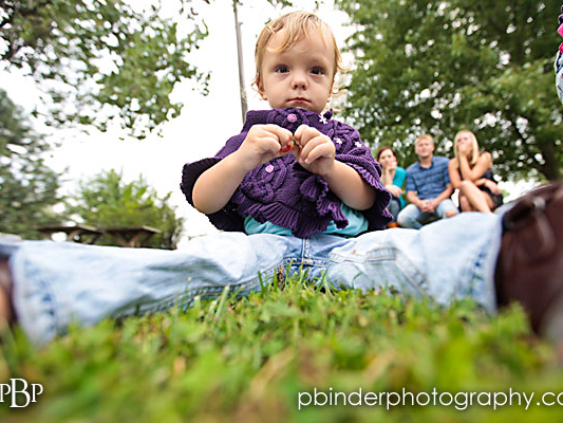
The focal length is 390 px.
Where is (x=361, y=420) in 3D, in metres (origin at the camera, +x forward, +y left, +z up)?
(0.43, -0.09, -0.23)

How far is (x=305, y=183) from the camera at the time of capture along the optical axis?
1.80 metres

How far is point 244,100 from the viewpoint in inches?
216

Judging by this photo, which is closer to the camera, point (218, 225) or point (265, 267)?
point (265, 267)

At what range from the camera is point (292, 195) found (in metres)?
1.86

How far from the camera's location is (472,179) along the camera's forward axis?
5.71 m

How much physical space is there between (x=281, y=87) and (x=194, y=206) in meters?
0.75

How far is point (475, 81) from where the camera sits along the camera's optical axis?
34.2 ft

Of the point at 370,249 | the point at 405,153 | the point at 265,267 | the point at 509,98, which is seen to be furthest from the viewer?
the point at 405,153

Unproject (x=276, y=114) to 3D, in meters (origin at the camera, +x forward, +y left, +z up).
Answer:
(1.95, 0.03, 0.48)

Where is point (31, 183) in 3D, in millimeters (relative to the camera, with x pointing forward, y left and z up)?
(11272, 6988, 783)

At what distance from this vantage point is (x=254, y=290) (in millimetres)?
1510

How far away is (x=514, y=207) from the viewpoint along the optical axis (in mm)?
840

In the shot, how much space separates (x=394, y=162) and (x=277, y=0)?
3.22m

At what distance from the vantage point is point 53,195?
11760mm

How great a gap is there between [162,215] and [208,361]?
1120 cm

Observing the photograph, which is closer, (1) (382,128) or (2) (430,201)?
(2) (430,201)

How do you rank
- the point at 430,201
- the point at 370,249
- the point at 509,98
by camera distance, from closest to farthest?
the point at 370,249
the point at 430,201
the point at 509,98

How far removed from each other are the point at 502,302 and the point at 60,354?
84 cm

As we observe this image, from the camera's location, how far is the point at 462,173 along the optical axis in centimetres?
591

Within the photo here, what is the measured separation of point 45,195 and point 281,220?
39.2 feet

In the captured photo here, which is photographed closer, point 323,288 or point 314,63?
point 323,288

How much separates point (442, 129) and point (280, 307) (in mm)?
10871
